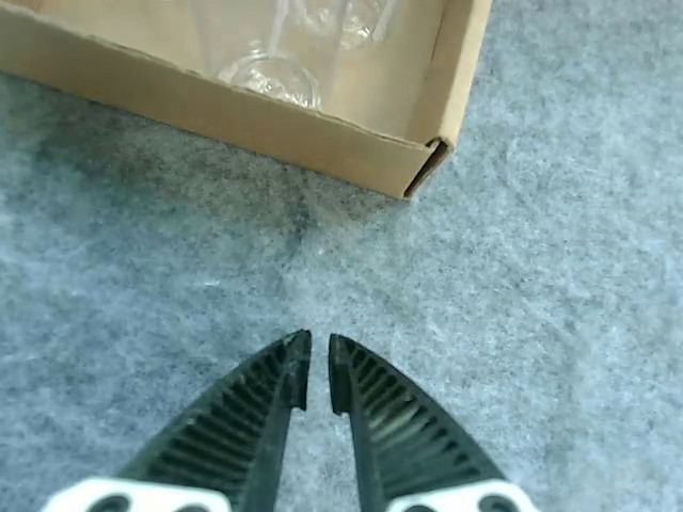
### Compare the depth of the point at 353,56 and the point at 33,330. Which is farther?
The point at 353,56.

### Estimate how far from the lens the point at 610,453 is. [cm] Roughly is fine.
16 centimeters.

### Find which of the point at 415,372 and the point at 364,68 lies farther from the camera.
The point at 364,68.

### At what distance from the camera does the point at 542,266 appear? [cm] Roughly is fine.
17 centimeters.

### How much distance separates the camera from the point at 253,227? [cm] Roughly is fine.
16 centimeters.

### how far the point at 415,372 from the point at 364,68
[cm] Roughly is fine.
11 centimeters.

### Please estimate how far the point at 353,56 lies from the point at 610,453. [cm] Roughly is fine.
16 centimeters.

